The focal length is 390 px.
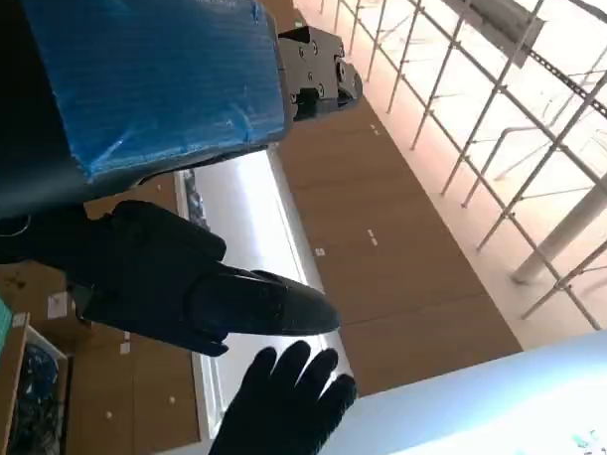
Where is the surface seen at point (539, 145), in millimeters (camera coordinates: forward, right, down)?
(2937, 1780, -617)

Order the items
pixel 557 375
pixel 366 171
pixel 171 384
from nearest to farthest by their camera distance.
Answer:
pixel 557 375
pixel 171 384
pixel 366 171

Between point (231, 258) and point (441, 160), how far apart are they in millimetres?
1913

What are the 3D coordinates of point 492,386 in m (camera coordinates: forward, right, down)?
(1.117, 0.541, 0.457)

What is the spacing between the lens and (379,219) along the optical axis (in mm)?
2163

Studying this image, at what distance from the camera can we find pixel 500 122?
3097mm

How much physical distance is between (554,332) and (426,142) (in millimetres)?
1748

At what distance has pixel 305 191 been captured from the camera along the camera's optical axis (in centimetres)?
228.2

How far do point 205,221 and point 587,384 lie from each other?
2143 millimetres

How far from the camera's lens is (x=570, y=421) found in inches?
43.08

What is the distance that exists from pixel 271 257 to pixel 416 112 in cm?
207.5

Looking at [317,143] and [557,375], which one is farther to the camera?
[317,143]

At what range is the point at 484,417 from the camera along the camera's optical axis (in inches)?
41.57

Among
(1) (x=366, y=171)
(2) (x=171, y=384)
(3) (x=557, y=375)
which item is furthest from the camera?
(1) (x=366, y=171)

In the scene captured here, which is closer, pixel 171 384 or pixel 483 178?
pixel 171 384

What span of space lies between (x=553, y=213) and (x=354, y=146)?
57.57 inches

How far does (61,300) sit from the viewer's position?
167.0 centimetres

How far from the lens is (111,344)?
1.78 meters

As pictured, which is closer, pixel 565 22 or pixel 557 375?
pixel 557 375

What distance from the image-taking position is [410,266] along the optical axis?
1.98 meters

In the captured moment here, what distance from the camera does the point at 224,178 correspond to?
285.6 cm

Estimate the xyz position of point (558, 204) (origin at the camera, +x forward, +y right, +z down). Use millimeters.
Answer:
(2714, 1775, -162)

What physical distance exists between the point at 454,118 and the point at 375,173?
142.3 cm
